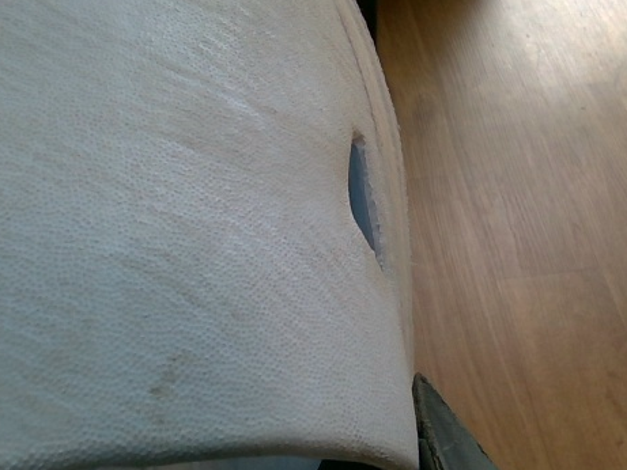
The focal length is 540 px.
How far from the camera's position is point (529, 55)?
71.2 cm

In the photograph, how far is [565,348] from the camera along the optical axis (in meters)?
0.493

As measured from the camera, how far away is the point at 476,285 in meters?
0.542

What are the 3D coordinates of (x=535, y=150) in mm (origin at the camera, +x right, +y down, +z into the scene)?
(260, -100, 625)

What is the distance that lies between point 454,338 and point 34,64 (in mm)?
491

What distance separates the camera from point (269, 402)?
6.1 cm

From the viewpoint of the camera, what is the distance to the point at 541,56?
0.708m

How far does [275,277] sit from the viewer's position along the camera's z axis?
0.065 m

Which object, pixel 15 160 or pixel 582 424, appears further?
pixel 582 424

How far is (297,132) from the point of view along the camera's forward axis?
77mm

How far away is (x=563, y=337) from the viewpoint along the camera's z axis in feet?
1.639

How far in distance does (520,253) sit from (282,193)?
533mm

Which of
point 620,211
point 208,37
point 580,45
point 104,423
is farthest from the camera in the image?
point 580,45

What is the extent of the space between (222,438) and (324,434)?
1.3 cm

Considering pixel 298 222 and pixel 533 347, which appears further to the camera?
pixel 533 347

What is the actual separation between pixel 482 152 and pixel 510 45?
0.194 metres

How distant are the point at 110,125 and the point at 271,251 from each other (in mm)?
24

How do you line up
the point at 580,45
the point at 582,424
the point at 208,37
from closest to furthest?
the point at 208,37 < the point at 582,424 < the point at 580,45

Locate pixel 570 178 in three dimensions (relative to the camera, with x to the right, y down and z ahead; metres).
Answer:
(0.291, -0.064, 0.599)

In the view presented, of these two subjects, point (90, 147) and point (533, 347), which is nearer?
point (90, 147)

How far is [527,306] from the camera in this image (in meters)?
0.522

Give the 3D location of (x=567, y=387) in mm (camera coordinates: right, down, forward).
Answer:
(234, 141, 473)

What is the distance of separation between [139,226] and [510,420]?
0.478m
